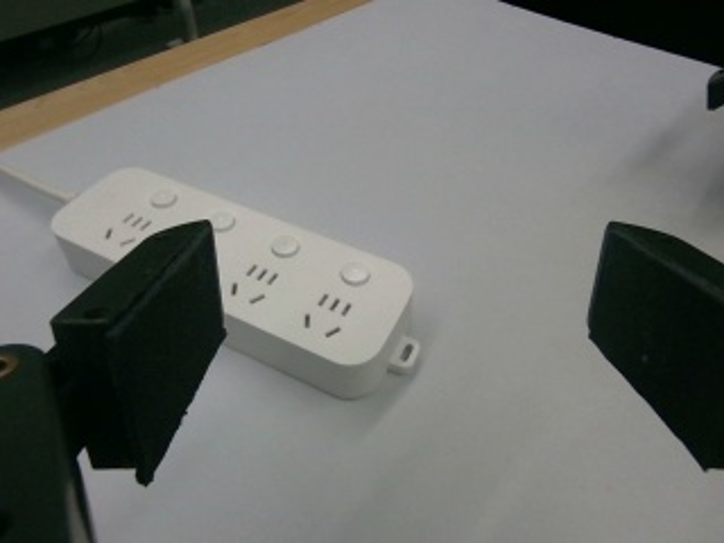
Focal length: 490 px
Depth check: is pixel <569, 462> in front of pixel <711, 207> from the camera's point of view? Answer yes or no.
yes
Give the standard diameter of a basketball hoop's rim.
18 inches (about 46 cm)
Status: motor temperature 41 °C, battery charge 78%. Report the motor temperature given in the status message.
The motor temperature is 41 °C.
I need to know which of the strip at <240, 281> and pixel <19, 69> is farther from the camera. Answer in a sentence.
The more distant is pixel <19, 69>.
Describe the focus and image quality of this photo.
slightly soft and grainy
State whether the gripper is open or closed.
open
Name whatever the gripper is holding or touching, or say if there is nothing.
nothing
